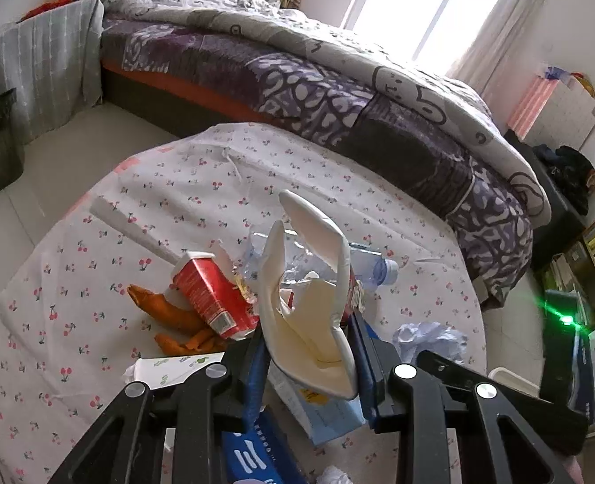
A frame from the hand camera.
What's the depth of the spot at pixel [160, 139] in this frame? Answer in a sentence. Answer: I'd estimate 81.6 cm.
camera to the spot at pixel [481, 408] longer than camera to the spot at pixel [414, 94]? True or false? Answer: False.
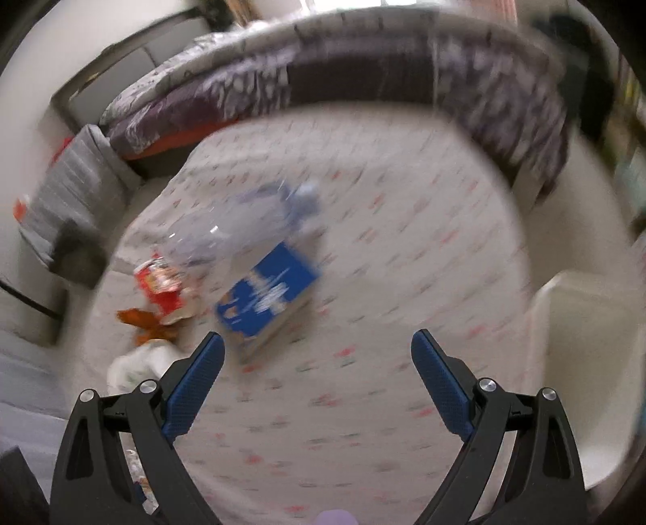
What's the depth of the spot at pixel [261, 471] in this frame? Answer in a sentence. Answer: I'd estimate 15.7 cm.
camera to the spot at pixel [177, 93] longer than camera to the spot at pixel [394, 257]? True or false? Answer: True.
